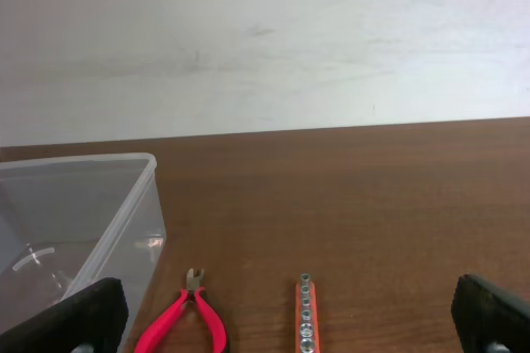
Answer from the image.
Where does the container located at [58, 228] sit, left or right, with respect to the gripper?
Left, that's it.
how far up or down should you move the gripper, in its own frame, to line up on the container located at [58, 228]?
It's 15.4 cm down in the gripper's frame.
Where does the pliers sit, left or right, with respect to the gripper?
Left, that's it.
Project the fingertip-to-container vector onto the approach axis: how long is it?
Around 24.7 cm to go.
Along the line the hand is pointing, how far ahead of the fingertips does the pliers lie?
It's 15.6 cm.
